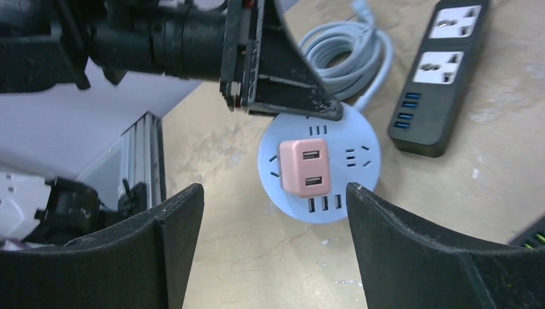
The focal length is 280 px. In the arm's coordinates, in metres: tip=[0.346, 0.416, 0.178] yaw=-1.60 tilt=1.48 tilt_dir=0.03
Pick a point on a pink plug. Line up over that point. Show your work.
Pink plug: pixel (303, 157)
Going straight down, the gripper lands at: (364, 251)
Gap right in the image ~ -0.003 m
Gap up in the image ~ 0.045 m
Image right, in the arm's axes = (cos(yaw), sin(yaw)) = (cos(-1.60), sin(-1.60)) = (-0.029, -1.000)
Image up, in the arm's axes = (-sin(yaw), cos(yaw)) = (1.000, -0.029)
Move = gap right * image right + gap up * image up = -0.003 * (-0.029, -1.000) + 0.045 * (1.000, -0.029) = (0.045, 0.002) m
Target = tip + move = (0.346, 0.416) + (0.045, 0.002) = (0.391, 0.418) m
Distance to move = sqrt(0.045**2 + 0.002**2) = 0.045 m
Lined up before moving (within 0.02 m)? 0.045 >= 0.02, so no
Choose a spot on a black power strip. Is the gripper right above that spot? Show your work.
Black power strip: pixel (426, 112)
Going straight down, the gripper lands at: (364, 251)
Gap right in the image ~ 0.086 m
Gap up in the image ~ 0.104 m
Image right, in the arm's axes = (cos(yaw), sin(yaw)) = (cos(-1.60), sin(-1.60)) = (-0.029, -1.000)
Image up, in the arm's axes = (-sin(yaw), cos(yaw)) = (1.000, -0.029)
Move = gap right * image right + gap up * image up = 0.086 * (-0.029, -1.000) + 0.104 * (1.000, -0.029) = (0.102, -0.089) m
Target = tip + move = (0.346, 0.416) + (0.102, -0.089) = (0.448, 0.327) m
Distance to move = sqrt(0.102**2 + (-0.089)**2) = 0.135 m
Lined up (within 0.02 m)? 0.135 >= 0.02, so no
